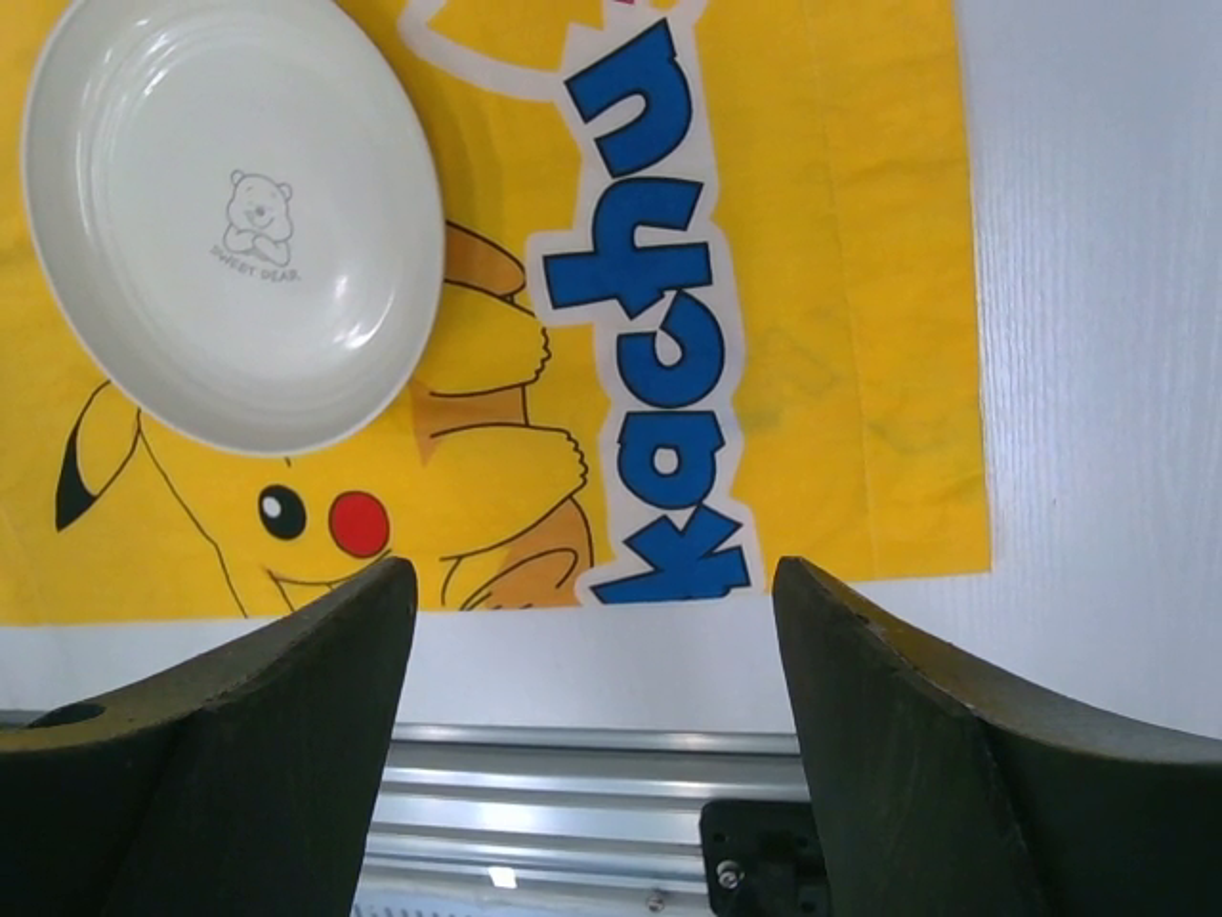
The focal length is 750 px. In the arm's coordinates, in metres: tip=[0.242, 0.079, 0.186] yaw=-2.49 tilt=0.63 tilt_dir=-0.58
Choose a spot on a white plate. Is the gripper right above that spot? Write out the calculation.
White plate: at (231, 180)
Spot straight below the gripper: (696, 401)
Offset right in the image: about -0.204 m
Offset up in the image: about 0.089 m
Image right, in the arm's axes = (cos(yaw), sin(yaw)) = (cos(-2.49), sin(-2.49)) = (-0.795, -0.606)
Image up, in the arm's axes = (-sin(yaw), cos(yaw)) = (0.606, -0.795)
Move = offset right * image right + offset up * image up = -0.204 * (-0.795, -0.606) + 0.089 * (0.606, -0.795) = (0.216, 0.053) m
Target = tip + move = (0.242, 0.079) + (0.216, 0.053) = (0.458, 0.132) m
Length of the move = sqrt(0.216^2 + 0.053^2) = 0.222 m
Lined up (within 0.02 m)? 0.222 >= 0.02, so no
